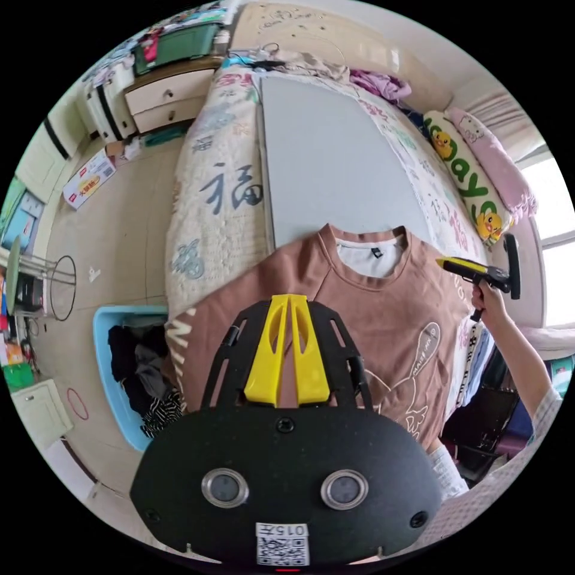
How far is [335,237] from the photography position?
254 mm

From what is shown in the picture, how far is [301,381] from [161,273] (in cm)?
76.1

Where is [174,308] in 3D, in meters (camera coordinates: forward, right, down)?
(0.228, -0.181, 0.024)

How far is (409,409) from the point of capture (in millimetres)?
270

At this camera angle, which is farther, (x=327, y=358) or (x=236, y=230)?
(x=236, y=230)

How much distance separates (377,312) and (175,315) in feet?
1.082

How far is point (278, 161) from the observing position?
0.257 metres

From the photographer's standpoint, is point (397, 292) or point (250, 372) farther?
point (397, 292)

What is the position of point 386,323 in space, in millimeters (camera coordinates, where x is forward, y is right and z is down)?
(266, 172, 53)

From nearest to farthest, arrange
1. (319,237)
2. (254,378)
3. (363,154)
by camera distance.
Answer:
(254,378), (319,237), (363,154)

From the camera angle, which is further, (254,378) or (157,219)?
(157,219)

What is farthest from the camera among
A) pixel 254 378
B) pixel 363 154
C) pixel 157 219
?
pixel 157 219

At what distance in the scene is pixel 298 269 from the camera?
0.232 meters

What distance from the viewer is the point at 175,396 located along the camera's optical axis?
0.405m

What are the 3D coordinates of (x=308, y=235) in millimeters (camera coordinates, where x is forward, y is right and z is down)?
(251, 29, -90)

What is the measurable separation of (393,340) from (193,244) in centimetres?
38.3

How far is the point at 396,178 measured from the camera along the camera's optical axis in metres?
0.354

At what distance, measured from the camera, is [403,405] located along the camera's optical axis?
0.864ft

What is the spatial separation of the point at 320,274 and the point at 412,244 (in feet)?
0.797

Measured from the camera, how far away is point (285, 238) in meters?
0.244

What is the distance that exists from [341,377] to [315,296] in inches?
6.68

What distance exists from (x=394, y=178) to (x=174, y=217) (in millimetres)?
544

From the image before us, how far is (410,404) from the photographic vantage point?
10.70 inches
